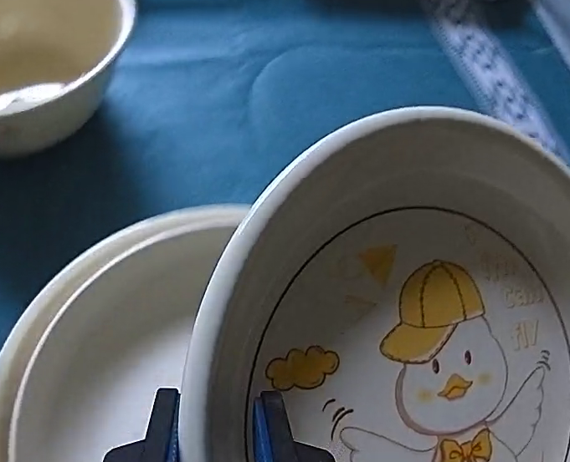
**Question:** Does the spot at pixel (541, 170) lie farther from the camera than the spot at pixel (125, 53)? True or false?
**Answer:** false

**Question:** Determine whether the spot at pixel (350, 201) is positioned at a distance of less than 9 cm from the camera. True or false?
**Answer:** false

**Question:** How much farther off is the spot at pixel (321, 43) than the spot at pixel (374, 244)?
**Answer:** about 16.0 cm

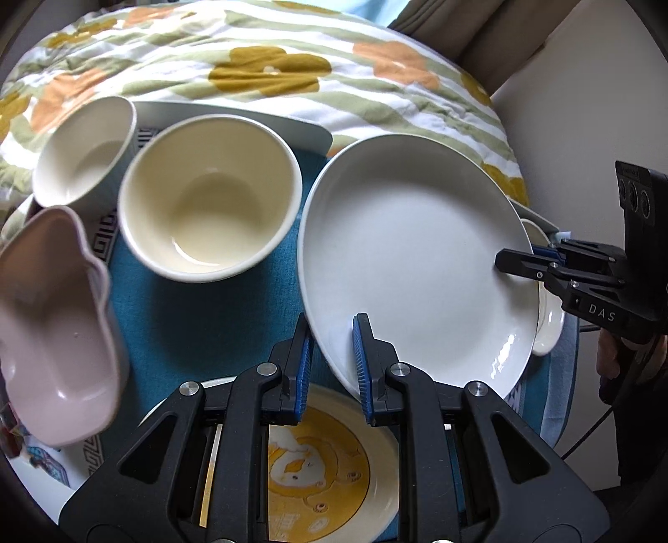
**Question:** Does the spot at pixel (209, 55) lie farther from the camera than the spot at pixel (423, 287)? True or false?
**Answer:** true

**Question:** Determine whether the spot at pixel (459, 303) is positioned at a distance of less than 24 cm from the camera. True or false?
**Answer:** true

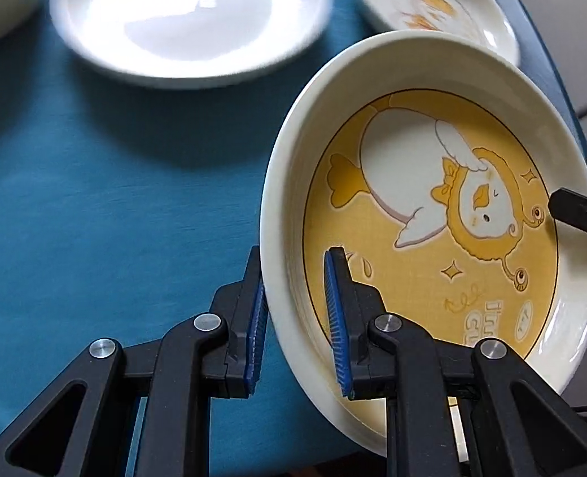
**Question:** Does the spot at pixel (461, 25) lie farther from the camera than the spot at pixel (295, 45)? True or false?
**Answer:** true

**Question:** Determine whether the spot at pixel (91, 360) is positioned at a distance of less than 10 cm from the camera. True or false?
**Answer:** true

